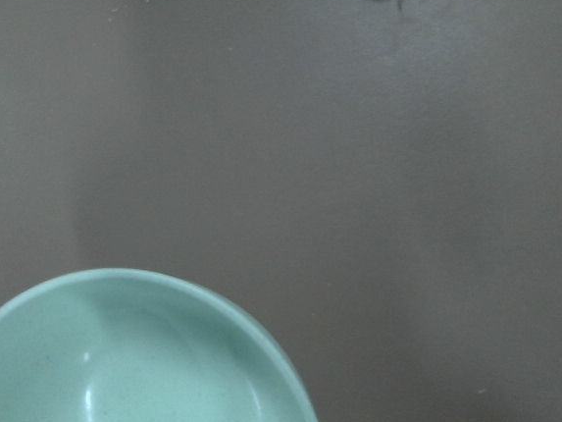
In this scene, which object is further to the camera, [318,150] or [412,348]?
[318,150]

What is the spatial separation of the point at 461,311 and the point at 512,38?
17.3 cm

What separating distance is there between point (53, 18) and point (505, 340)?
0.405m

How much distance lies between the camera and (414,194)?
0.292 meters

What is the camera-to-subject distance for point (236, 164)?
1.054ft

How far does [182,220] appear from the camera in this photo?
1.078 ft

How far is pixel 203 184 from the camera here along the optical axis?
0.326 m

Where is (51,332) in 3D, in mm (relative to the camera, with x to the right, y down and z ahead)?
(-102, 54, 201)

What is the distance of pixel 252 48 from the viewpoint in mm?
323

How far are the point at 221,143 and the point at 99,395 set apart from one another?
18.4 centimetres

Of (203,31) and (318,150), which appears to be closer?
(318,150)

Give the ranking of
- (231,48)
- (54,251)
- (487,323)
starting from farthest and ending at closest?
(54,251), (231,48), (487,323)

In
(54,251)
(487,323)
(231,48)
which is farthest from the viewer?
(54,251)

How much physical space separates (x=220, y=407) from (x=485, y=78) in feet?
0.808

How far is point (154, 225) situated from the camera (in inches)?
13.13

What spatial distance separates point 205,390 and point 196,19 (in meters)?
0.260

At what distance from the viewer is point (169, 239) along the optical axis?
1.083ft

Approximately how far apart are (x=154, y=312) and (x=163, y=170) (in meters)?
0.153

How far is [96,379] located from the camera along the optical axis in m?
0.202

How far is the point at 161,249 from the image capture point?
331mm

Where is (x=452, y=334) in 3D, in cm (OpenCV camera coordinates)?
(10.7, 7.7, 28.1)

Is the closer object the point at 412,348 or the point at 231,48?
the point at 412,348

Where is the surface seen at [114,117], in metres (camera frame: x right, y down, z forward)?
(-0.127, -0.071, 0.347)
